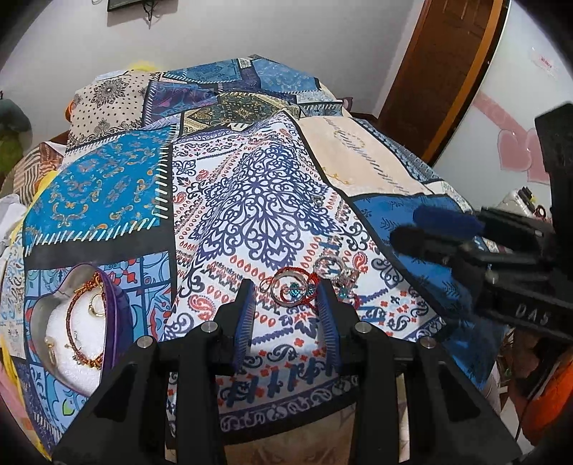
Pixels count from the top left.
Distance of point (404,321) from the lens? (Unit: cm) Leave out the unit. 10.9
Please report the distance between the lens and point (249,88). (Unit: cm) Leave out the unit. 52.3
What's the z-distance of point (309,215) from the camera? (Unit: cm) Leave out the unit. 16.3
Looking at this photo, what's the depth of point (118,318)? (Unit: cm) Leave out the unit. 10.7
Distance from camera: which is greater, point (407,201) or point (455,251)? point (407,201)
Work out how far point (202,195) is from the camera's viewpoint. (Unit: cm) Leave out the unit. 21.0
